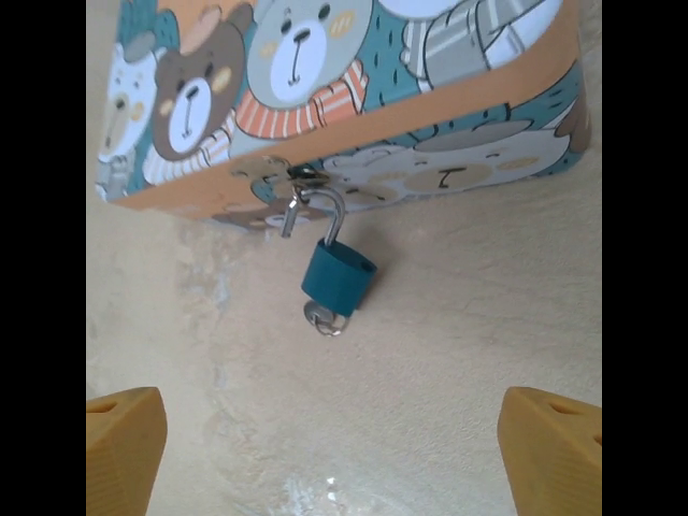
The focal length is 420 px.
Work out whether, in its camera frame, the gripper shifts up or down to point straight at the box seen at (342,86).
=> up
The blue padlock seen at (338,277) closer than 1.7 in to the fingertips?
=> No.
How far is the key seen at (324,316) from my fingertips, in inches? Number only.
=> 3.5
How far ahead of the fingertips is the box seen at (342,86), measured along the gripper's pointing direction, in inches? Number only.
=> 1.6
